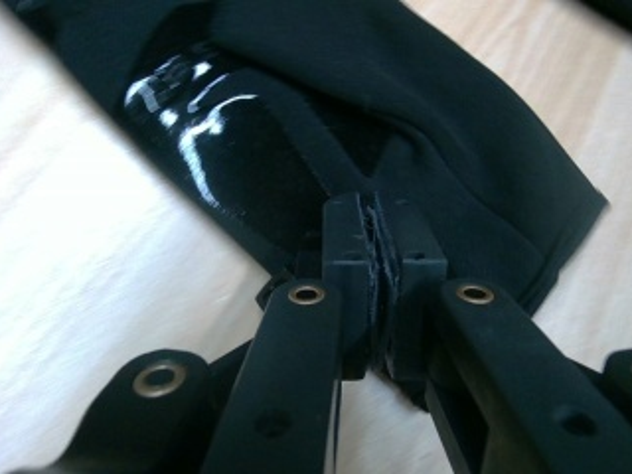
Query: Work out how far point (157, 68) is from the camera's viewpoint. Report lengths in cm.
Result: 11.2 cm
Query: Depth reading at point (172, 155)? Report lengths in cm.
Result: 10.6 cm
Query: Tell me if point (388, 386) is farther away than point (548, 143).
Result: no
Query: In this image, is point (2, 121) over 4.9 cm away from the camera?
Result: yes
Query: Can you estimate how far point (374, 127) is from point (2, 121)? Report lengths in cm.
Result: 9.9 cm
